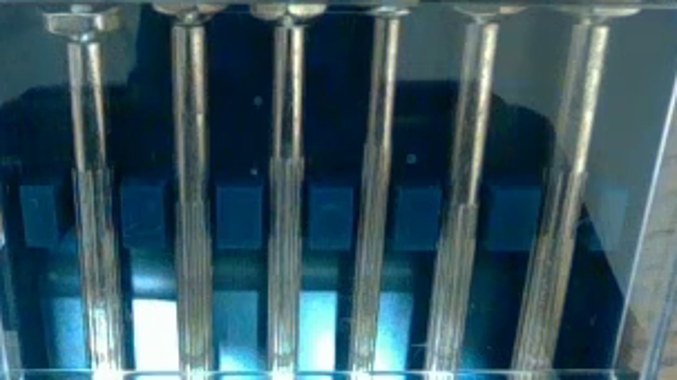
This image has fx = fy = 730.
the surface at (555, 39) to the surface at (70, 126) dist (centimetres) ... 4
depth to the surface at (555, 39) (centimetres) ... 6
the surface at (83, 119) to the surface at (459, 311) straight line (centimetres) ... 4
